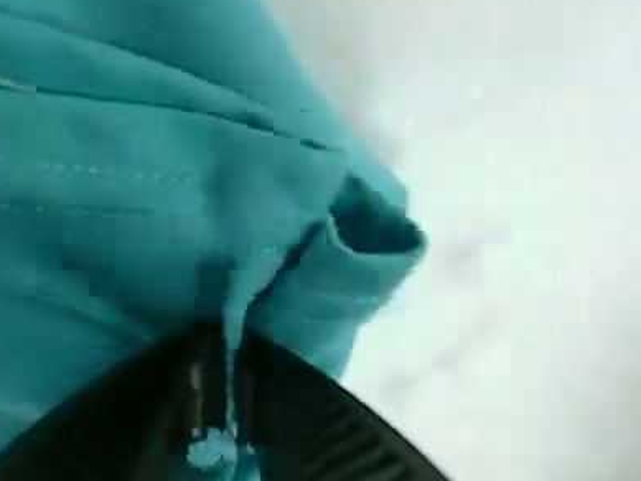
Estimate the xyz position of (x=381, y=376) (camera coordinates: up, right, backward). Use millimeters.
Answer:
(-29, 13, -158)

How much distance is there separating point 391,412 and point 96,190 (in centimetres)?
8.0

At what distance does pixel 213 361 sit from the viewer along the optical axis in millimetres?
127

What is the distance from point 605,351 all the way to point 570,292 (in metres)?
0.017

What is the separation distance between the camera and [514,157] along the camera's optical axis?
0.455 feet

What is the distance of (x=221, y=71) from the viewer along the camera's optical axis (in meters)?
0.123

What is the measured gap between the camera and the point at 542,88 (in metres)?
0.133

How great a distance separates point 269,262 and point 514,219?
0.048 meters

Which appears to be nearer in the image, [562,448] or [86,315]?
[86,315]

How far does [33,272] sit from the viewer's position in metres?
0.134

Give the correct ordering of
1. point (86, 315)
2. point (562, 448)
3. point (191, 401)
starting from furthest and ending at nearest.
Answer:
point (562, 448) → point (86, 315) → point (191, 401)

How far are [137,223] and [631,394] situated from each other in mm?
109

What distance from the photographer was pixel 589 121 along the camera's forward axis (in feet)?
0.447

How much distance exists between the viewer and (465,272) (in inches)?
5.85

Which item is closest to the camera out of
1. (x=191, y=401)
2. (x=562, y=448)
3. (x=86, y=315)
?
(x=191, y=401)

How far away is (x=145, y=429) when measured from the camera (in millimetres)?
102

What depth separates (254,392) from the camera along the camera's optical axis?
118 millimetres

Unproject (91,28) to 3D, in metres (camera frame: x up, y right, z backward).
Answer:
(0.034, -0.037, -0.119)

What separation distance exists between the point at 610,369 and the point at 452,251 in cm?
4.5

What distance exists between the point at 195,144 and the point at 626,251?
0.085 meters

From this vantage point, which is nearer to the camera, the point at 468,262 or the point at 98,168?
the point at 98,168

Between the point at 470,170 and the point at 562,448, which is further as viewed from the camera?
the point at 562,448

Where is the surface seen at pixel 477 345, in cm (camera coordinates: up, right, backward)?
(-2.2, 3.2, -15.6)
